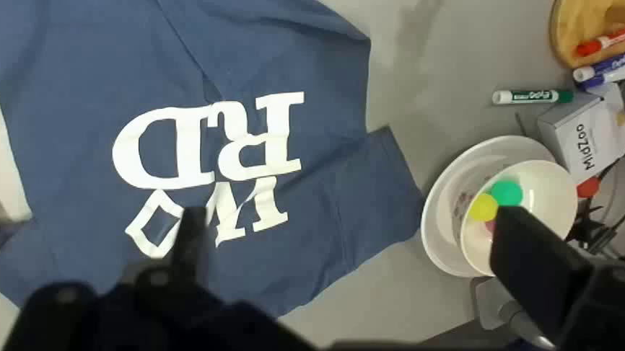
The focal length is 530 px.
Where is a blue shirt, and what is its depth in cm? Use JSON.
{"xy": [180, 74], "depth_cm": 61.1}
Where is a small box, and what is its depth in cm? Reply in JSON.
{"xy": [584, 128], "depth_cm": 76.0}
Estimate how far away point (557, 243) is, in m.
0.130
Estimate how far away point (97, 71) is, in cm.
59.4
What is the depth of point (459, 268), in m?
0.807
